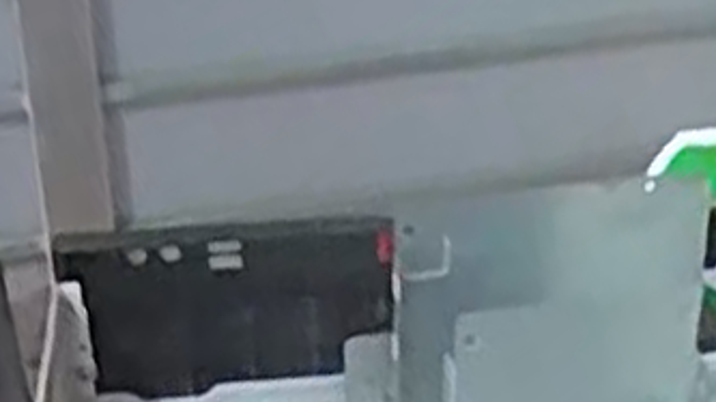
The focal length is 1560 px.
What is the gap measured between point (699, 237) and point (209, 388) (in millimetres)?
231

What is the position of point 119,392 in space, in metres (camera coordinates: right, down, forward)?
(-0.104, 0.083, 0.688)

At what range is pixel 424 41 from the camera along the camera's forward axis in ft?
4.811

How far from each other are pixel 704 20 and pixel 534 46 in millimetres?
175

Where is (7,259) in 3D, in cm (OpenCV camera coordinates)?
(-28.3, 4.8, 129.4)

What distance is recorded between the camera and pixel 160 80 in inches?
53.54

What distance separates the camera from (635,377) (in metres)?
0.621

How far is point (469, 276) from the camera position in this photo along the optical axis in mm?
683

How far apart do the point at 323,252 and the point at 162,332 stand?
0.269 ft

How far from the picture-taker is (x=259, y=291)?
0.705 meters

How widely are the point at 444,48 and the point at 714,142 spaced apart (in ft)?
2.153

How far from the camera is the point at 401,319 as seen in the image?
68.1 cm

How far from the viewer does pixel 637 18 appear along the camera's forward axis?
150.8cm

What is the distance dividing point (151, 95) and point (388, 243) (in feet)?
2.338

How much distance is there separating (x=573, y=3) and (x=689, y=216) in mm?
831

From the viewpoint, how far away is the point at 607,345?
0.607 m

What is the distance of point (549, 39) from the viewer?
1.497 metres

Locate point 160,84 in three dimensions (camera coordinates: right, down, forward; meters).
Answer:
(-0.168, -0.099, 1.359)
